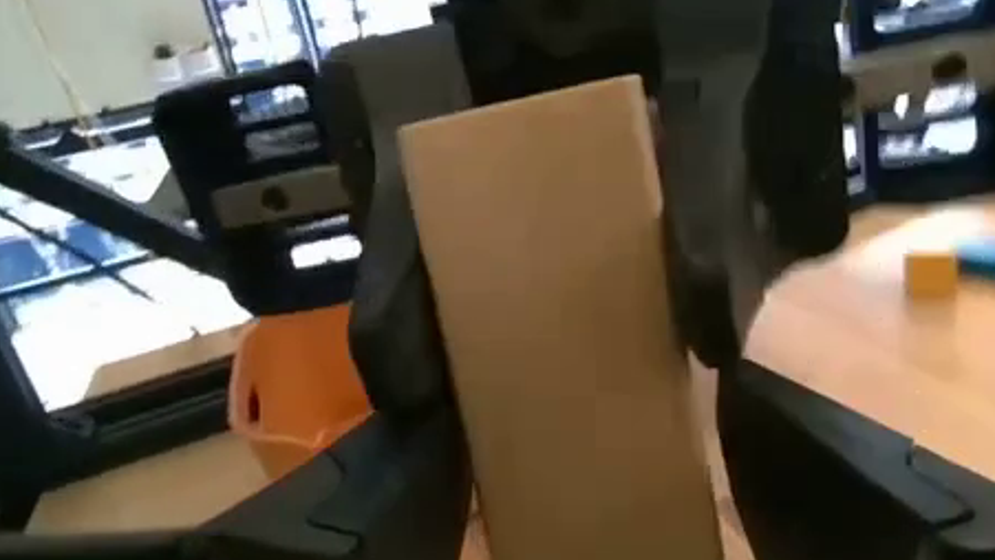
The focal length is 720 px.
<question>If the robot was trying to centre the orange block located at x=929, y=265, did its aim overshoot to the left?</question>
<answer>yes</answer>
<question>If a hand at the photo's centre retreats from the orange bin located at x=296, y=386, does it go left or right?</question>
<answer>right</answer>
<question>Suppose the robot wants the orange block located at x=929, y=265 dead centre in its view. Should it rotate the camera right or left?</question>
<answer>right</answer>
